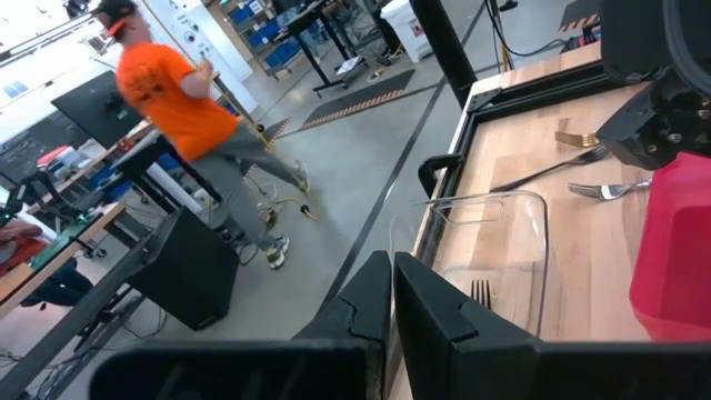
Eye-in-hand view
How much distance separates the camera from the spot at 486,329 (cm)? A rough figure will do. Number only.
6
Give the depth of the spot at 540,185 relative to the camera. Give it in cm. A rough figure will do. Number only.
49
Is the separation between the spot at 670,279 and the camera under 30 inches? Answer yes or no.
Yes
